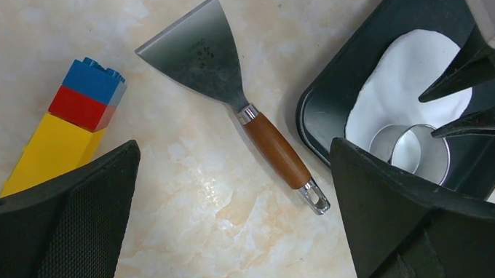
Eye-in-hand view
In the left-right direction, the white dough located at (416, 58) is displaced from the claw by 19.5 centimetres to the right.
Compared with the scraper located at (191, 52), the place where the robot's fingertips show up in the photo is lower.
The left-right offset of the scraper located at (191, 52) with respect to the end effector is 4.1 centimetres to the left.
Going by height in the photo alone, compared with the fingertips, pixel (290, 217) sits lower.
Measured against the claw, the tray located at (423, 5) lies right.
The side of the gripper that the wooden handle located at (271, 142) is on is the right.
